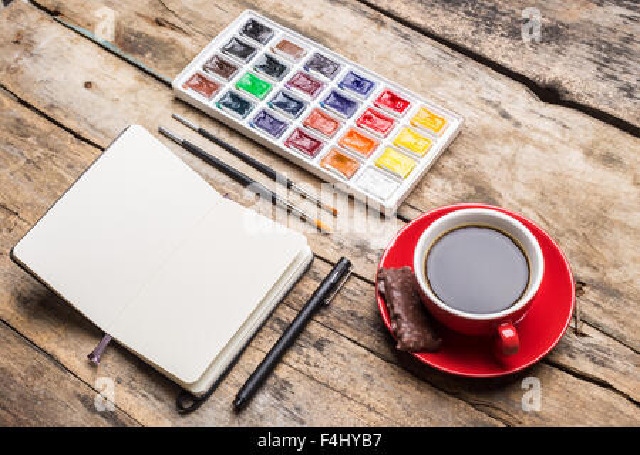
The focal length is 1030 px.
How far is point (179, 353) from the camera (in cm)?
73.9
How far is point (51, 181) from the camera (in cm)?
83.0
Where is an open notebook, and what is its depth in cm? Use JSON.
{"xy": [162, 259], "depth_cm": 76.2}
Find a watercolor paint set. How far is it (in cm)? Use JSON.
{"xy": [317, 108], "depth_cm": 82.8}
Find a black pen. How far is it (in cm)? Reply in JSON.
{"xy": [295, 329], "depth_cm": 75.8}
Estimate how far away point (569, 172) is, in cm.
80.0
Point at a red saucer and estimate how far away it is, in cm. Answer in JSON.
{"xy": [528, 327], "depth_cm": 72.8}
